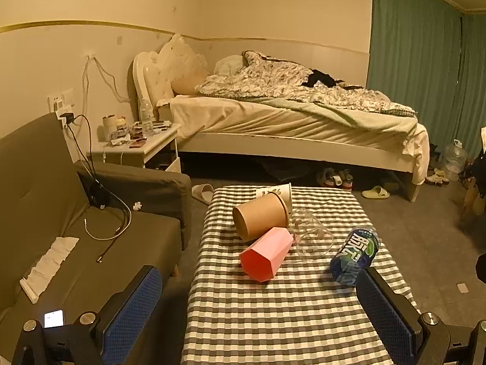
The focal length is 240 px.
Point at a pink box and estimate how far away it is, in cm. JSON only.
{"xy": [261, 259], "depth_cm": 36.7}
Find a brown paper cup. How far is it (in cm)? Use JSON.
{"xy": [265, 212], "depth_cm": 44.4}
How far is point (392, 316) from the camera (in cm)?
7.2
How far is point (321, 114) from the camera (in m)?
1.375
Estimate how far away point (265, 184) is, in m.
1.731
